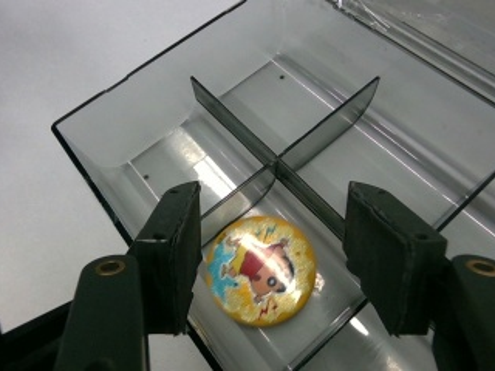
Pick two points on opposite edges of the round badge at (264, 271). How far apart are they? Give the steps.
Physical size ≈ 4.0 cm
Opposite edges: (208, 271), (314, 271)
Size in the image = 314 - 208 = 106 px
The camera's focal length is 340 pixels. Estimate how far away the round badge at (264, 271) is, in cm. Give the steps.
Depth = focal length × physical size / size in the image = 340 × 4.0 / 106 = 12.8 cm
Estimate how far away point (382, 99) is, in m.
0.15
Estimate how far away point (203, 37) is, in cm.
14.2
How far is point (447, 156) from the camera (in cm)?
14.2
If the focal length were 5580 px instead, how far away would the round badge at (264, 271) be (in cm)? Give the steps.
Depth = focal length × physical size / size in the image = 5580 × 4.0 / 106 = 210.6 cm
